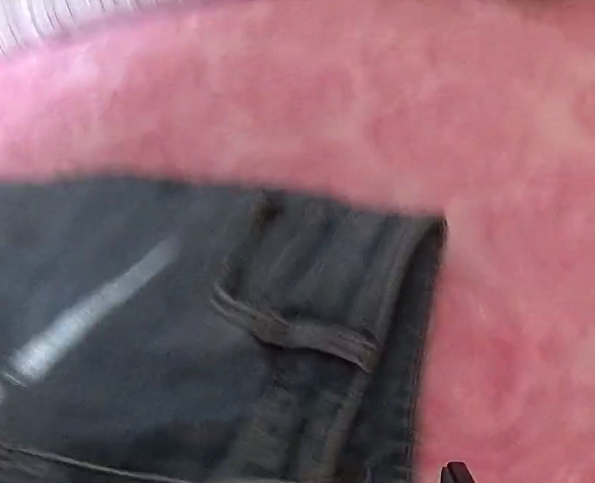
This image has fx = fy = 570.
Prompt: Please identify which of the point at (259,326) and the point at (578,469) is nearest the camera.
Response: the point at (578,469)

Prompt: Looking at this photo, what's the depth of the point at (589,131)?
Response: 28.6 cm

Prompt: distance camera the point at (136,71)
Response: 43.2 cm

Prompt: How far does the camera sit from the point at (182,249)?
Response: 27.0 cm

Prompt: I want to know how far the point at (78,468) is from the camera.
Response: 19.3 cm

Prompt: Compute the depth of the point at (336,448) in camera coordinates.
Response: 18.3 cm

